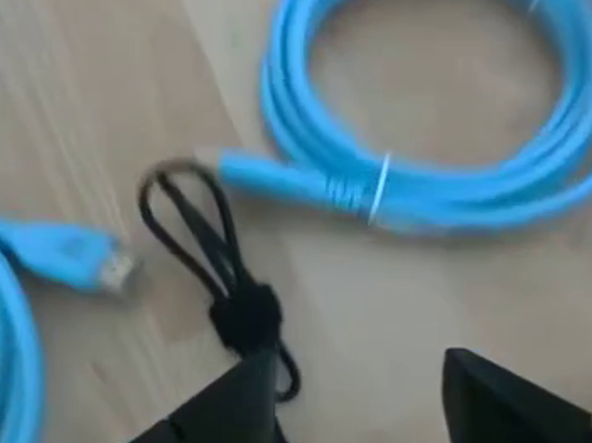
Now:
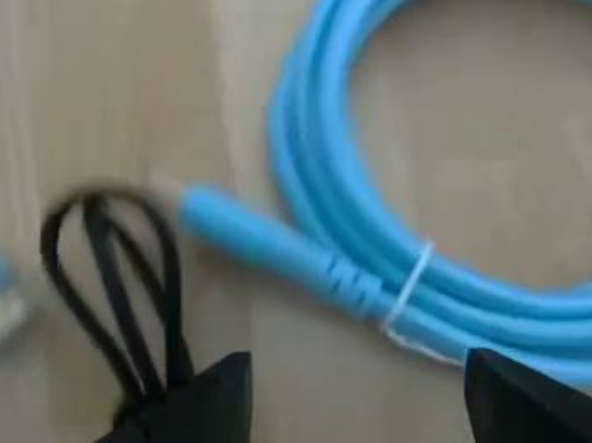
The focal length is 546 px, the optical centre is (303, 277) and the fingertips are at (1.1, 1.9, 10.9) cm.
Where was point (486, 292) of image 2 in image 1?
[434, 179]
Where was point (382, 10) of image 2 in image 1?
[321, 11]
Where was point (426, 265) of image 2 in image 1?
[387, 170]
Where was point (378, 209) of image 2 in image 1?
[350, 142]
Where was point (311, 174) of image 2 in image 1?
[296, 128]
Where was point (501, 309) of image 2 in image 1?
[446, 187]
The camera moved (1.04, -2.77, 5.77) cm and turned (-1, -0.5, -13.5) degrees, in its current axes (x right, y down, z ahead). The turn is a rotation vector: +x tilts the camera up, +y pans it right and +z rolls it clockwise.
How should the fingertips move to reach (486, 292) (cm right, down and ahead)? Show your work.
Match in image 1: (434, 179)
Lens distortion: small
Without the rotation = (434, 179) rotated by (1, 0.5, 13.5) degrees = (460, 203)
Shift in y = 203 − 292 = -89 px
Pixels from centre = 203 − 277 = -74 px
Depth = (focal length × move down − pixels from centre × move ahead) / shift = (546 × (-2.77) − (-74) × 5.77) / (-89) = (-1512.42 − (-426.98)) / (-89) = -1085.44 / (-89) = 12.2 cm
Right of the camera = (x − centre x) × depth / focal length = (486 − 303) × 12.2 / 546 = 4.1 cm
Down from the camera = (y − centre y) × depth / focal length = (292 − 277) × 12.2 / 546 = 0.3 cm
Offset = (right, down, depth) − fingertips = (4.1, 0.3, 12.2) − (1.1, 1.9, 10.9) = (3.0, -1.6, 1.3) cm
Would closing now pinch that exact spot? no
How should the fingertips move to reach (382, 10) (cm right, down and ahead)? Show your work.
Match in image 1: (321, 11)
Lens distortion: small
Without the rotation = (321, 11) rotated by (1, 0.5, 13.5) degrees = (389, 11)
Shift in x = 389 − 382 = 7 px, too small to triangulate
Estimated depth ≈ 13.1 cm
Right of the camera = (x − centre x) × depth / focal length = (382 − 303) × 13.1 / 546 = 1.9 cm
Down from the camera = (y − centre y) × depth / focal length = (10 − 277) × 13.1 / 546 = -6.4 cm
Offset = (right, down, depth) − fingertips = (1.9, -6.4, 13.1) − (1.1, 1.9, 10.9) = (0.8, -8.3, 2.2) cm
Would closing now pinch that exact spot? no
